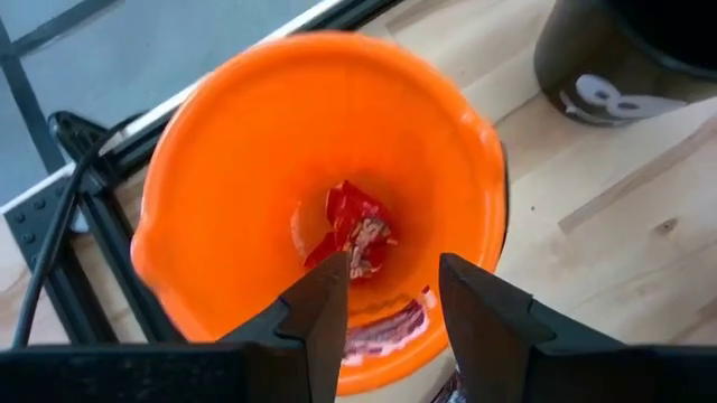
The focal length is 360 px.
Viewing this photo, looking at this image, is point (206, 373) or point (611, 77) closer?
point (206, 373)

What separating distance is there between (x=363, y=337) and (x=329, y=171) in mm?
135

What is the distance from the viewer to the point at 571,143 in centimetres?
29.1

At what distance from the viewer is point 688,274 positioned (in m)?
0.273

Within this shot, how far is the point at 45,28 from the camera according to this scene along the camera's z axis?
131.9cm

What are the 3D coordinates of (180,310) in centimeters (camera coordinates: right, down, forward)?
(-8.2, 4.8, 16.3)

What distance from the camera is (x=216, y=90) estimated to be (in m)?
0.181

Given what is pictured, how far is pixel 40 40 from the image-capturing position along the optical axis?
4.311 feet

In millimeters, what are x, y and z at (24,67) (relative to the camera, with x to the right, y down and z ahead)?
(-1226, -498, 1306)

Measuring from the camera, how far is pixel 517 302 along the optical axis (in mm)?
73

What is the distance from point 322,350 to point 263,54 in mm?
156

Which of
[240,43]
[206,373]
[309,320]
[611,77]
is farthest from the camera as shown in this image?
[240,43]

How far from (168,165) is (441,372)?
237 mm

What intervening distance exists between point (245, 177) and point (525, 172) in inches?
8.46

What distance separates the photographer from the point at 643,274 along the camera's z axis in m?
0.275

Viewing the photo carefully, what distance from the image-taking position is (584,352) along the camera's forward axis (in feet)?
0.158

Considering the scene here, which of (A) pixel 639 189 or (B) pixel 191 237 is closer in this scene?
(B) pixel 191 237

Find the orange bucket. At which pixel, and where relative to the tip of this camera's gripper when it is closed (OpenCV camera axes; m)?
(248, 168), offset (-0.081, -0.042, 0.116)
